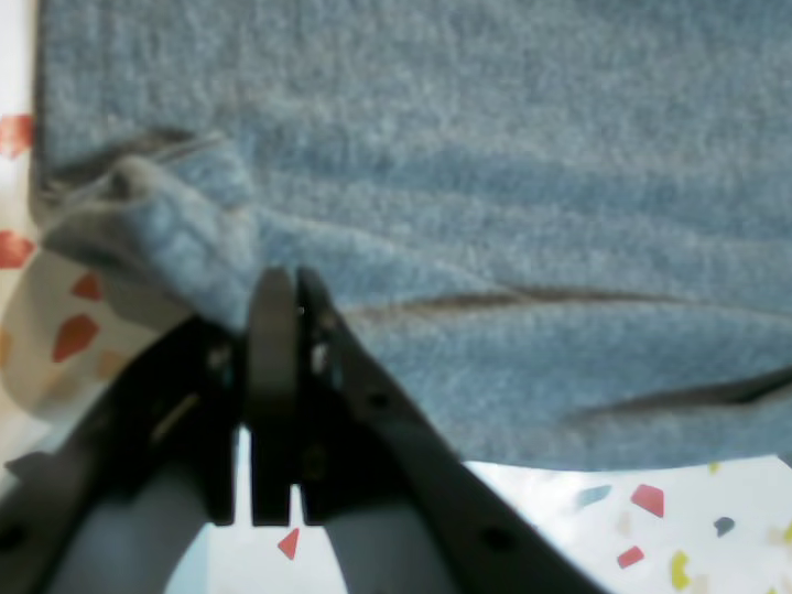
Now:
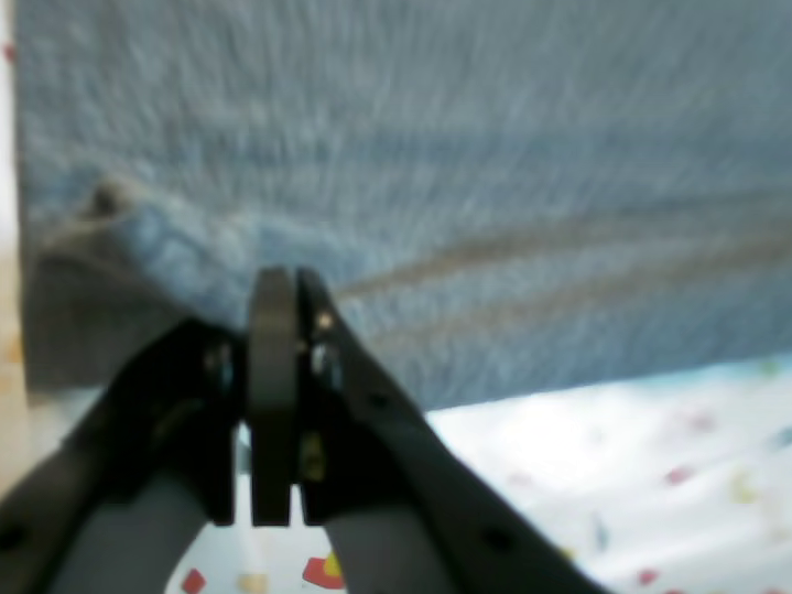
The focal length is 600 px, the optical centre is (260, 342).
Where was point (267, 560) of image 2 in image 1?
out of view
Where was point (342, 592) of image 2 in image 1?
out of view
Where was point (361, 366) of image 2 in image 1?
on the gripper
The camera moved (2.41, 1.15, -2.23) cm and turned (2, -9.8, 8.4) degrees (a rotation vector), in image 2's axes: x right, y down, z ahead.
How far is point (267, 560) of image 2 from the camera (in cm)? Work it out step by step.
Match in image 1: out of view, so can't triangulate
Estimated depth ≈ 16.2 cm
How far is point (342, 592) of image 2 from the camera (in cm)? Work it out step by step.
Match in image 1: out of view, so can't triangulate
Estimated depth ≈ 16.3 cm
